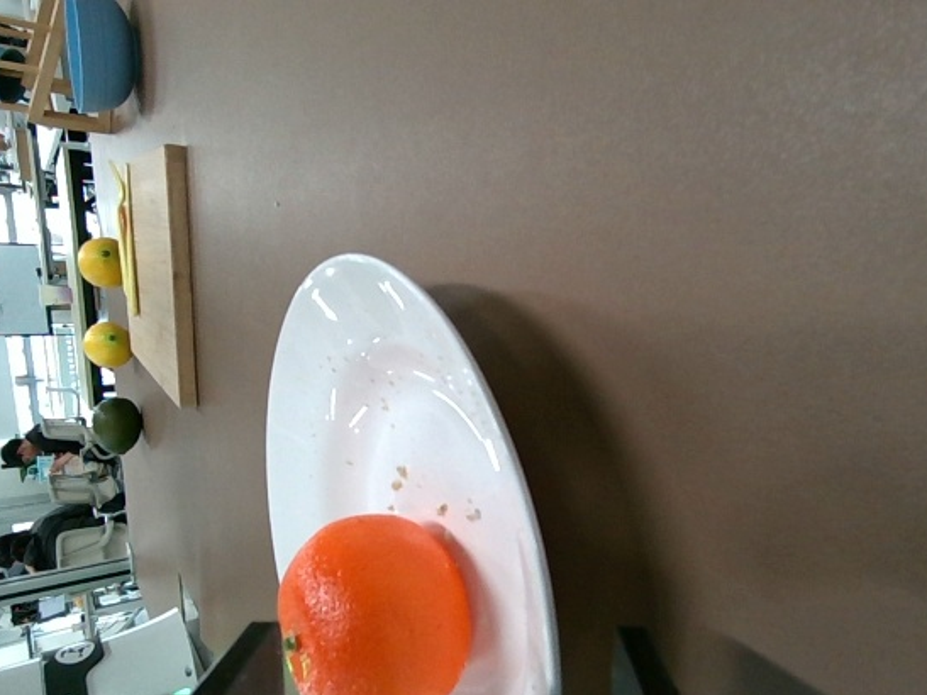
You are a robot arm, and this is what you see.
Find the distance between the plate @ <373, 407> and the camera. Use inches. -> It's about 10.9 inches away.
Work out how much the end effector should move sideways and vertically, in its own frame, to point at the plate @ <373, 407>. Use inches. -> You'd move 1.5 inches to the left and 1.9 inches up.
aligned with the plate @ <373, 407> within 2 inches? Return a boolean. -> False
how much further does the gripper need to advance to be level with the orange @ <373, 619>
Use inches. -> Approx. 1.7 inches.
